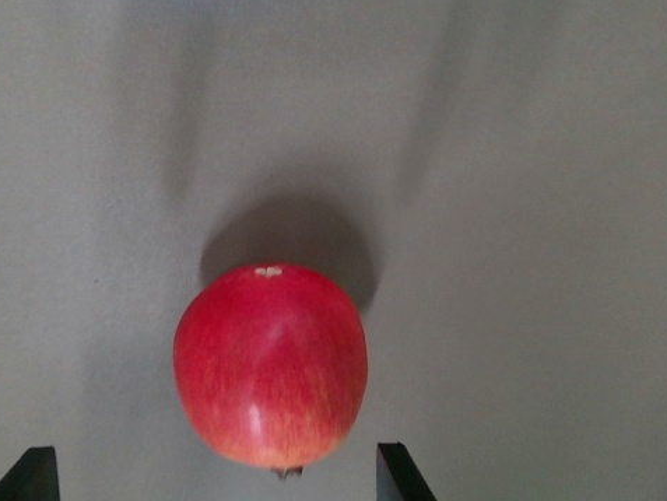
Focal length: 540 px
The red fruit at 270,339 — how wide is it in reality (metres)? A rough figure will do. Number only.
0.07
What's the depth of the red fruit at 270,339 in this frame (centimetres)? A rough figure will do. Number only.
18
